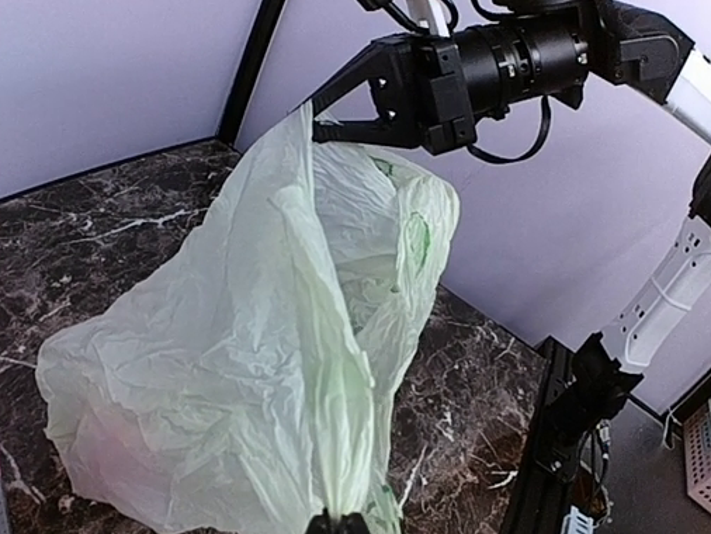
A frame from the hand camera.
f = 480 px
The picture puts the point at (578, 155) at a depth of sixty-eight centimetres.
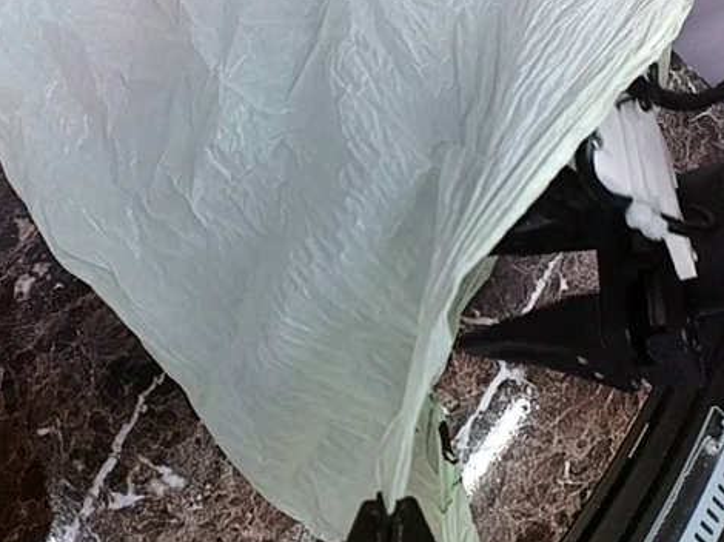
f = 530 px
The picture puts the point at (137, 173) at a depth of fifteen centimetres.
